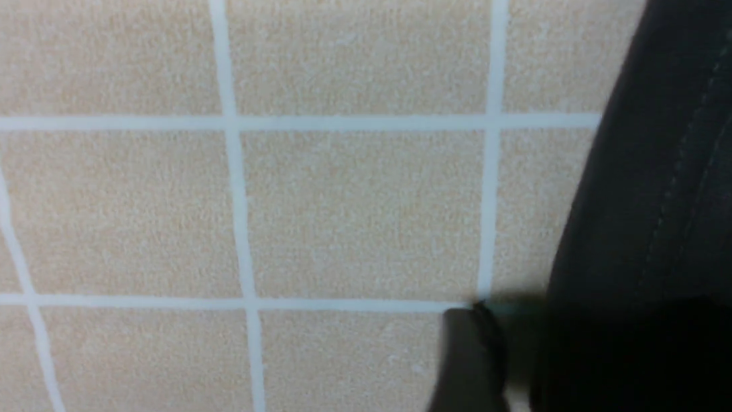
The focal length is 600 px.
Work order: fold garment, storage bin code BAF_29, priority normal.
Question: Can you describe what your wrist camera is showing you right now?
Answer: I see a beige surface crossed by a grid of pale lines, with dark, stitched fabric along the right side. A blurry black shape, probably part of my gripper, reaches up from the bottom edge. The lower right corner is very dark.

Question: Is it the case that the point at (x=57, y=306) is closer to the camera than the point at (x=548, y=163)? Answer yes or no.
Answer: No

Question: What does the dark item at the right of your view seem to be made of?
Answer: It seems to be made of woven cloth.

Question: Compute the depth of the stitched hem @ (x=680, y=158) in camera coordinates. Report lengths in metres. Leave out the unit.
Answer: 0.099

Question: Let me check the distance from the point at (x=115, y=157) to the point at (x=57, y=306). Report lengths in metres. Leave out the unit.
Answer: 0.038

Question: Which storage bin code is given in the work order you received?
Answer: The storage bin code is BAF_29.

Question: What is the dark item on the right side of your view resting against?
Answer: It appears to be lying on the beige surface with the pale grid lines.

